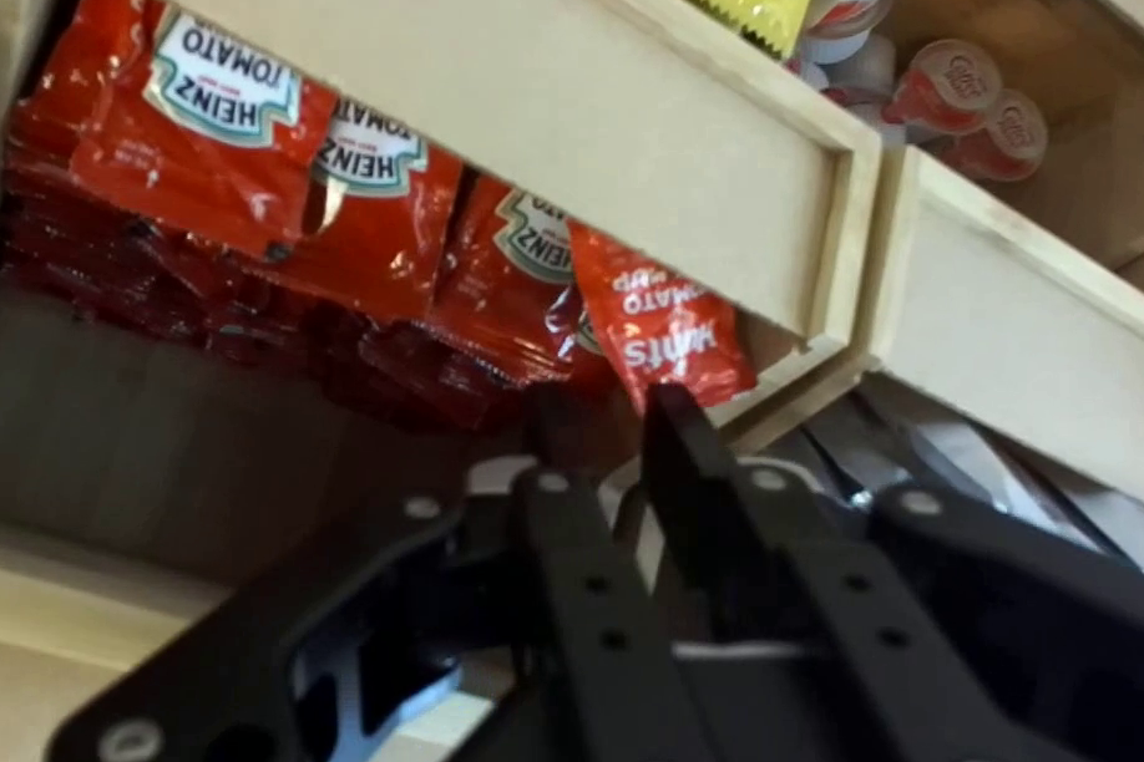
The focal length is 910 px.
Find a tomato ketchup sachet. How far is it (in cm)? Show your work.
Pixel: (663, 321)
Edges: (594, 331), (712, 293)
Size in pixels = √((712 - 594)² + (331 - 293)²) = 124 px
Physical size ≈ 2.4 cm
Depth = focal length · physical size / size in pixels = 910 · 2.4 / 124 = 17.6 cm
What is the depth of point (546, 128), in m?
0.151
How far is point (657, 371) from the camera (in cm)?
17.2
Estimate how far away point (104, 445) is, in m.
0.257
